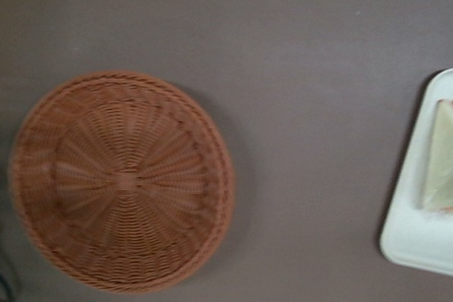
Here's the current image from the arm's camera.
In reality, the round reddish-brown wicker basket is 11.4 inches wide.
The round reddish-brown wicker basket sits 20.7 inches from the camera.
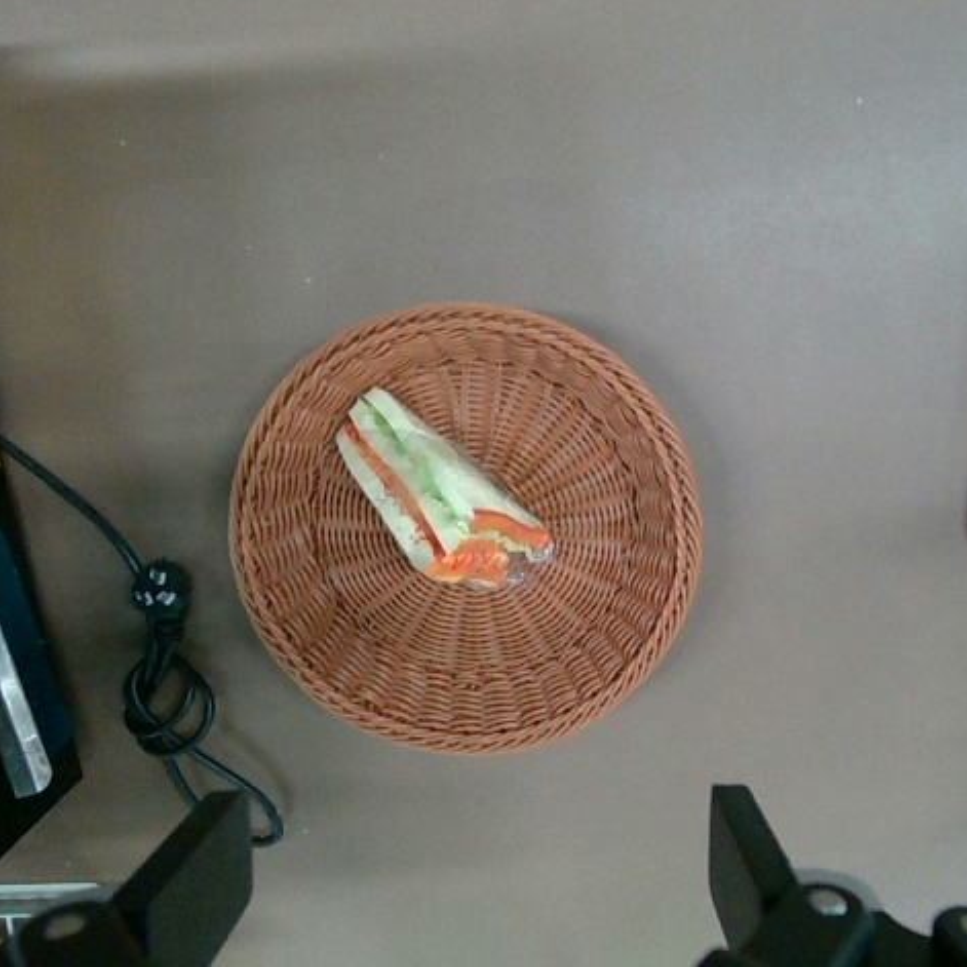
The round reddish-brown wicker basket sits 22.0 inches from the camera.
